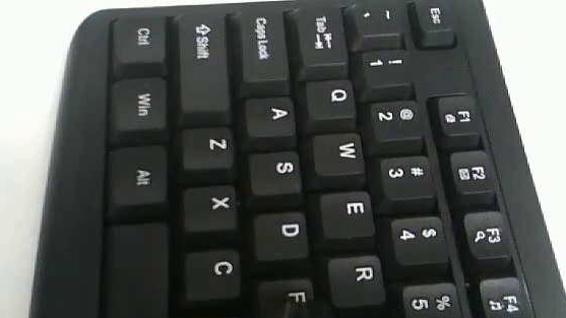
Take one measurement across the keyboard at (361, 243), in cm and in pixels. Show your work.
True size ≈ 14.3 cm
Opposite edges: (41, 243), (550, 243)
Size in the image = 550 - 41 = 509 px
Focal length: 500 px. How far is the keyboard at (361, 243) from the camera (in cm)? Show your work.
Depth = focal length × true size / size in the image = 500 × 14.3 / 509 = 14.0 cm
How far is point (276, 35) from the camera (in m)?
0.162
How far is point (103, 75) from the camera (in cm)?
15.8
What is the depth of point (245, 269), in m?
0.136
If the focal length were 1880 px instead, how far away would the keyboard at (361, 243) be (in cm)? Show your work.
Depth = focal length × true size / size in the image = 1880 × 14.3 / 509 = 52.8 cm
